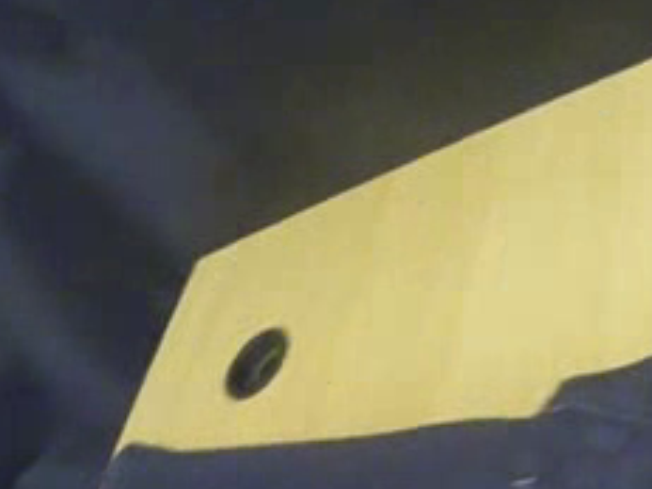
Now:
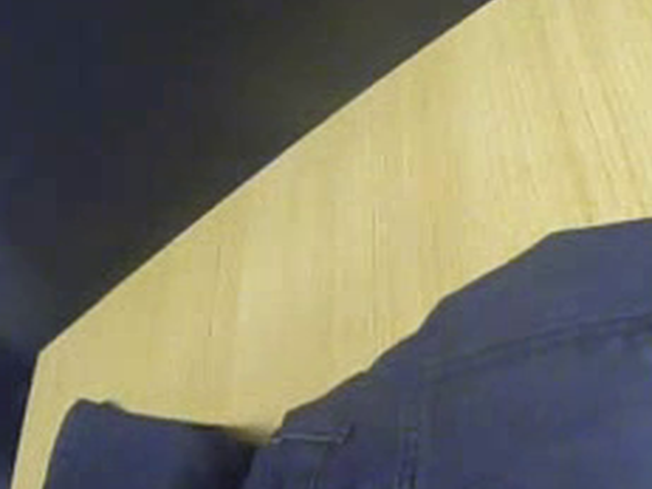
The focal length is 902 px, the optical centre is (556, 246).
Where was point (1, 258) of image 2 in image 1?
[198, 149]
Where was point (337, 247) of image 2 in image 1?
[624, 209]
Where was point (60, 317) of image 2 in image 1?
[238, 226]
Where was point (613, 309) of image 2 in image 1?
out of view
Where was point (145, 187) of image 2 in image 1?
[394, 107]
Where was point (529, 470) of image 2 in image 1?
out of view
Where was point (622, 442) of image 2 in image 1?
out of view
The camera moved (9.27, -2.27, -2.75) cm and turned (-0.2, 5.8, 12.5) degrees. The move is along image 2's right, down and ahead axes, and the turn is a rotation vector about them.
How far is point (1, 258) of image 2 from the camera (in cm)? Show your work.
Same point in image 1: (198, 149)
Lens distortion: too large to triangulate
Estimated depth ≈ 51.8 cm
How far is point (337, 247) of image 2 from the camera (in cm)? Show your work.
Same point in image 1: (624, 209)
Lens distortion: small
With the camera's turn undone = (624, 209) rotated by (0.2, -5.8, -12.5) degrees = (523, 202)
Parallax in x = 523 - 337 = 186 px
Pixels from centre = 523 - 556 = -33 px
Depth = (focal length * move right - pixels from centre * move ahead) / parallax = (902 * 9.27 - (-33) * (-2.75)) / 186 = (8361.54 - 90.75) / 186 = 8270.79 / 186 = 44.5 cm
